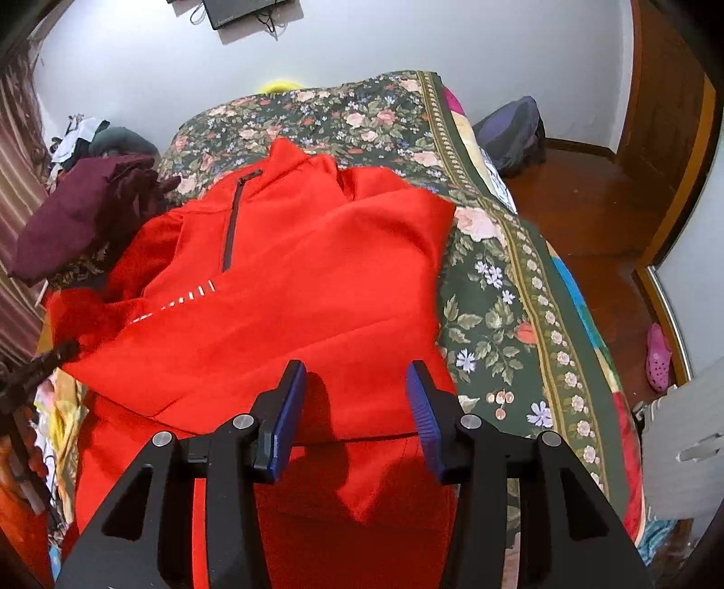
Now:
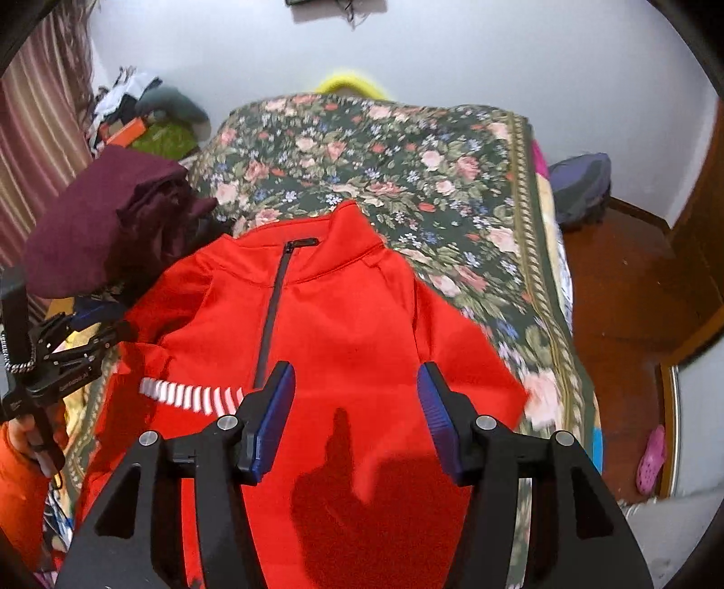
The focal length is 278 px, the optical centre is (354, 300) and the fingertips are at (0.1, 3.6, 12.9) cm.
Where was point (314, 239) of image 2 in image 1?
[260, 170]
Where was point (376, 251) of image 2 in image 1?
[309, 161]
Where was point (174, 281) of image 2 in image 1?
[151, 232]
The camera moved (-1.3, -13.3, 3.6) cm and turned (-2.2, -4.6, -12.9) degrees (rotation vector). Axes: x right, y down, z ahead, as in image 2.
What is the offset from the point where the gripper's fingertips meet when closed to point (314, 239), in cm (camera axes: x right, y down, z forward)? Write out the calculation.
Match in image 1: (260, 170)
Lens distortion: too large to triangulate
Depth by eye ≈ 27.3 cm
Right of the camera = (x - centre x) * depth / focal length = (314 - 354) * 27.3 / 278 = -3.9 cm
Down from the camera = (y - centre y) * depth / focal length = (239 - 300) * 27.3 / 278 = -6.0 cm
From the fingertips = (right, down, depth) - fingertips = (-3.9, -6.0, 27.3) - (0.1, 3.6, 12.9) = (-4.0, -9.6, 14.4) cm
Would the fingertips close on that exact spot? no
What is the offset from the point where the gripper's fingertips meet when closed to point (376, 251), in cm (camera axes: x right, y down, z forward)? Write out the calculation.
Match in image 1: (309, 161)
Lens distortion: too large to triangulate
Depth by eye ≈ 25.2 cm
Right of the camera = (x - centre x) * depth / focal length = (376 - 354) * 25.2 / 278 = 2.0 cm
Down from the camera = (y - centre y) * depth / focal length = (251 - 300) * 25.2 / 278 = -4.4 cm
From the fingertips = (right, down, depth) - fingertips = (2.0, -4.4, 25.2) - (0.1, 3.6, 12.9) = (1.9, -8.0, 12.3) cm
Would the fingertips close on that exact spot? no
